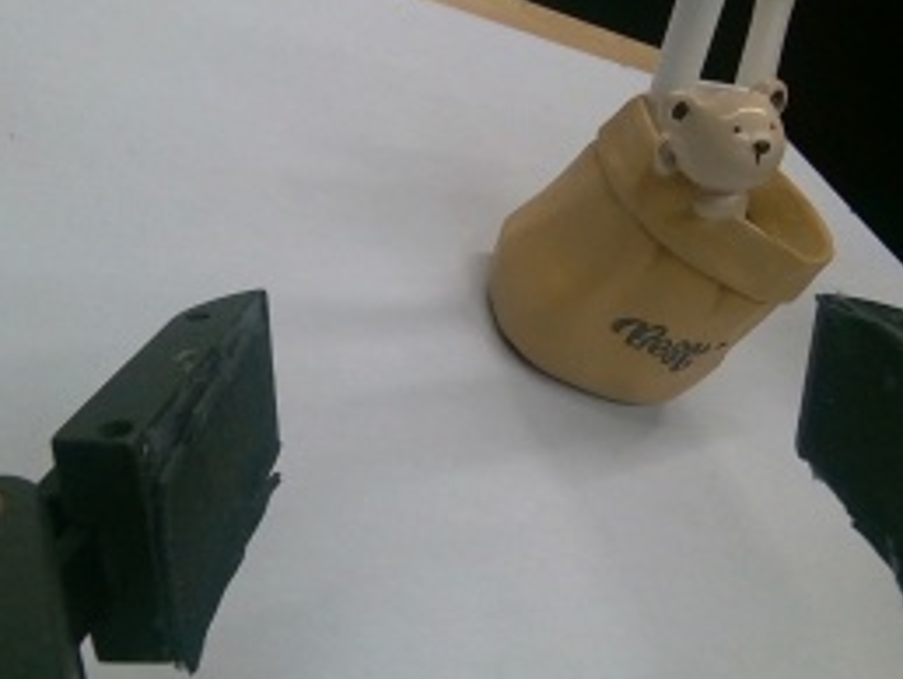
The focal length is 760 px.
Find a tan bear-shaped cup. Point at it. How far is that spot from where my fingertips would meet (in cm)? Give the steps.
Where the fingertips would meet: at (530, 372), depth ≈ 11.2 cm
Tan bear-shaped cup: at (670, 239), depth ≈ 20.5 cm
Ahead = object depth − fingertip depth = 20.5 − 11.2 = 9.3 cm
Right of the fingertips ≈ 4.7 cm
Down from the fingertips ≈ -3.0 cm
Distance = √(ahead² + right² + down²) = √(9.3² + 4.7² + (-3.0)²) = 10.8 cm
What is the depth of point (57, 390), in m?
0.151
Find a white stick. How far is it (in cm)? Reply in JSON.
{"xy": [691, 15], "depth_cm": 21.1}
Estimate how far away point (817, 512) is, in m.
0.276
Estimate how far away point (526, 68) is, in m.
0.428
